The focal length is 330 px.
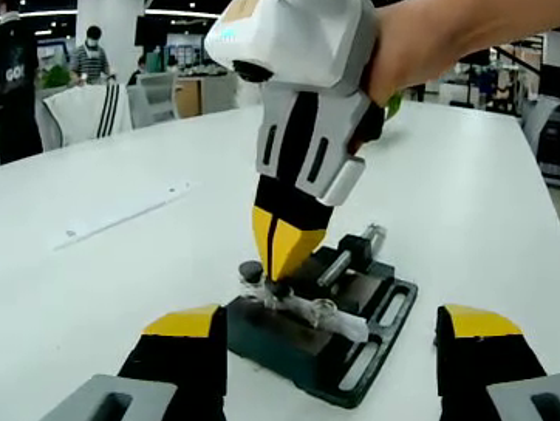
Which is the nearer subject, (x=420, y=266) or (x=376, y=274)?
(x=376, y=274)

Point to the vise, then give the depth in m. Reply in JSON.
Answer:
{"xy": [344, 335], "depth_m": 0.214}

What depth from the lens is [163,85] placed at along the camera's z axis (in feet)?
9.823

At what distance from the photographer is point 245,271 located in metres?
0.237

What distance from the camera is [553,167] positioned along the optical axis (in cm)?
215.0

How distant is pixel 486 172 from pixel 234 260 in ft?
1.845

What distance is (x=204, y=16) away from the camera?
549.5 centimetres

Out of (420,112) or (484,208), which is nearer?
(484,208)

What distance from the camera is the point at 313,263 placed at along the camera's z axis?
0.311 m

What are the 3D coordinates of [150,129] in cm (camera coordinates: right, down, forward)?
(-47.6, -27.9, 109.9)

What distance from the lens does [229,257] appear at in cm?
37.0

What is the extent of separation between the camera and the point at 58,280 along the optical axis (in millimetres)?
310

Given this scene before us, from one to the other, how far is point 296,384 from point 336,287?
0.099 m

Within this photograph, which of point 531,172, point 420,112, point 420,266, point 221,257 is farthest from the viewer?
point 420,112

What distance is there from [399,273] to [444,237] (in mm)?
108

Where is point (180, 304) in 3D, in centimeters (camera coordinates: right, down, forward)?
(-9.7, 9.0, 29.6)

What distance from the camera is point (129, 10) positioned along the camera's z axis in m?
4.631

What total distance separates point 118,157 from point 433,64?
79.1 centimetres
